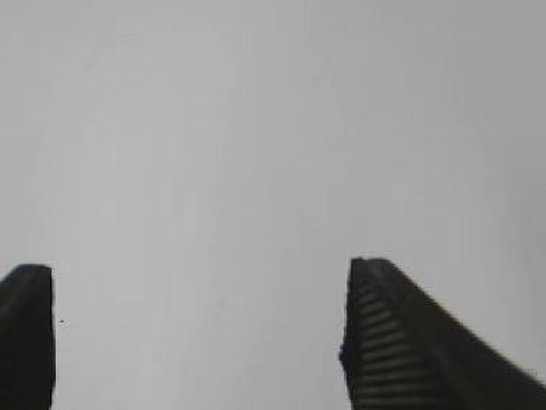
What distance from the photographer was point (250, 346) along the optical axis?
319 mm

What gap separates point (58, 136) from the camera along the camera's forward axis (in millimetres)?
374

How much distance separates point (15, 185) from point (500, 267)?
24.5 cm

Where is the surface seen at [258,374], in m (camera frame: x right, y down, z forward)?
(-0.007, 0.074, 0.312)

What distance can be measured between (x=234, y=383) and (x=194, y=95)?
16.9 cm

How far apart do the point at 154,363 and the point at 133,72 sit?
179 mm

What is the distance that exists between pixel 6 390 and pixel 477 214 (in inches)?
12.24

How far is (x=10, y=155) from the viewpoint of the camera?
0.36 m

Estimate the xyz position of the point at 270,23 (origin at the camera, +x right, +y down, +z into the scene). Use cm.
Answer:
(-0.2, -11.4, 43.8)

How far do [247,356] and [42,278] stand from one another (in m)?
0.22

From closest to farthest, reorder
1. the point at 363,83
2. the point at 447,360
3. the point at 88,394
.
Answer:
1. the point at 447,360
2. the point at 88,394
3. the point at 363,83

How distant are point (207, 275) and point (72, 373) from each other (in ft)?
0.25

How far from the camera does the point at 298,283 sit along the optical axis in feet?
1.11

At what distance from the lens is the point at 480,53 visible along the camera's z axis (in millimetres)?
440

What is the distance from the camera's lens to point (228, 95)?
40.1 cm

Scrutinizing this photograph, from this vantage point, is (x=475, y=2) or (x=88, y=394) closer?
(x=88, y=394)

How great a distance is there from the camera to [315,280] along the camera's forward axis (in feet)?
1.12

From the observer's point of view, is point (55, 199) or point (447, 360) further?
point (55, 199)

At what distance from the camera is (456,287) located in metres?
0.34

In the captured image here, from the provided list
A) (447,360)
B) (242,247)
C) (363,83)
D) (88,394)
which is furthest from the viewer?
(363,83)

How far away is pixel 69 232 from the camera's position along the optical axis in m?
0.34

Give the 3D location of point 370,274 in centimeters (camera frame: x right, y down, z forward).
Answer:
(1.5, 1.1, 11.2)

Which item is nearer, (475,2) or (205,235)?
(205,235)
